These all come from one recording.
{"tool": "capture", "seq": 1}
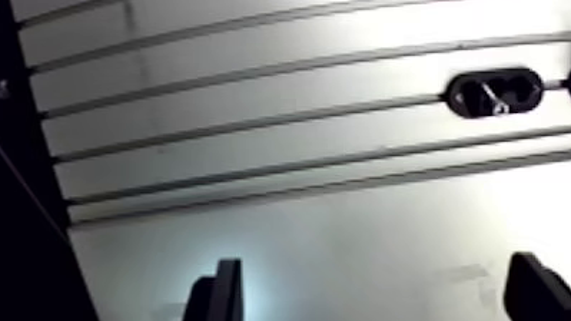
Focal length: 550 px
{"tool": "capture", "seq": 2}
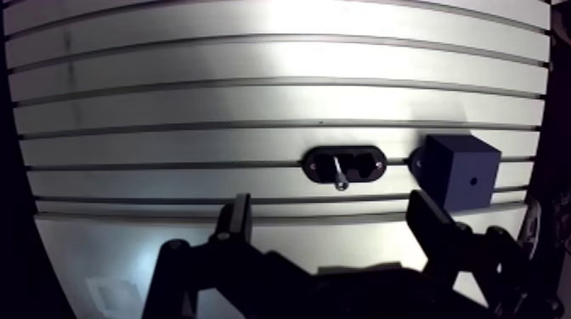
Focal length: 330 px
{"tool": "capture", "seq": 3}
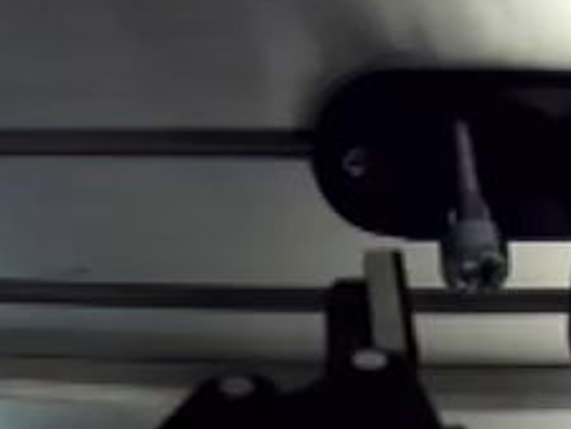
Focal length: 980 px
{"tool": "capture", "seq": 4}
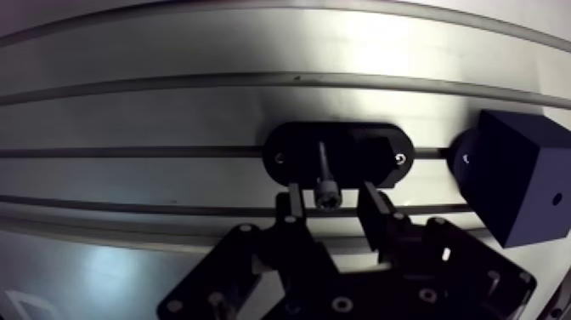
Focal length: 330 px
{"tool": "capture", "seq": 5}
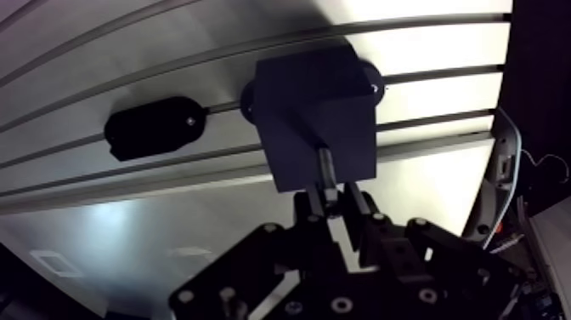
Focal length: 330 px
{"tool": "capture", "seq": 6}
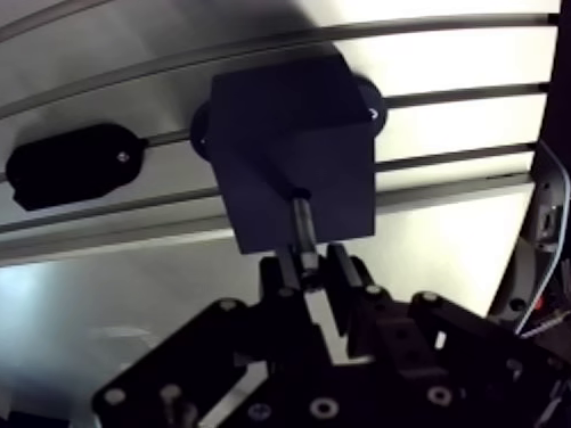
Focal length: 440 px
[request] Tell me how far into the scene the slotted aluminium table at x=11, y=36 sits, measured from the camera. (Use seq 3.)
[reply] 25.0 cm
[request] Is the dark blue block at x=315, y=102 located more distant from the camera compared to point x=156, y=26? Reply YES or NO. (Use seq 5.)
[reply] NO
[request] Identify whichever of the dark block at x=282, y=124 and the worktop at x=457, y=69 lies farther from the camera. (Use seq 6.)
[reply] The worktop
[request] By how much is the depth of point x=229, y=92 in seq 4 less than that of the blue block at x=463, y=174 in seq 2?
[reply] 12.3 cm
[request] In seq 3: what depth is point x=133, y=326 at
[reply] 29.2 cm
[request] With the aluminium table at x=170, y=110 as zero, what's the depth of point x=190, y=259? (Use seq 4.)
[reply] 4.2 cm
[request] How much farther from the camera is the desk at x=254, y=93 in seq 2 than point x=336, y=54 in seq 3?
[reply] 11.8 cm
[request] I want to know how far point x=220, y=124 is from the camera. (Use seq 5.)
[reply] 28.7 cm
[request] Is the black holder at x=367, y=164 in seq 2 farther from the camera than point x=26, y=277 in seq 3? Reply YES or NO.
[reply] YES
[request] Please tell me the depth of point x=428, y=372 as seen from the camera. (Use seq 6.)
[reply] 9.3 cm
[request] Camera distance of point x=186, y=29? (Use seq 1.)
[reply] 51.3 cm
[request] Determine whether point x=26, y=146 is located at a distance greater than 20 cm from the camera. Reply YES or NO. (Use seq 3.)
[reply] YES
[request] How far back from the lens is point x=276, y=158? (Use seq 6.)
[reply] 19.5 cm
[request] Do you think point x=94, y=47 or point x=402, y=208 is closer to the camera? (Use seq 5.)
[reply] Point x=94, y=47
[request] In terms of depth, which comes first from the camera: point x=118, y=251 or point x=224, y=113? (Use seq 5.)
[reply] Point x=224, y=113
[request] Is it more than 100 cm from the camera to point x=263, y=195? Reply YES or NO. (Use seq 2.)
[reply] NO
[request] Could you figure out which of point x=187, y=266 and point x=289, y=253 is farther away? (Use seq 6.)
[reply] Point x=187, y=266
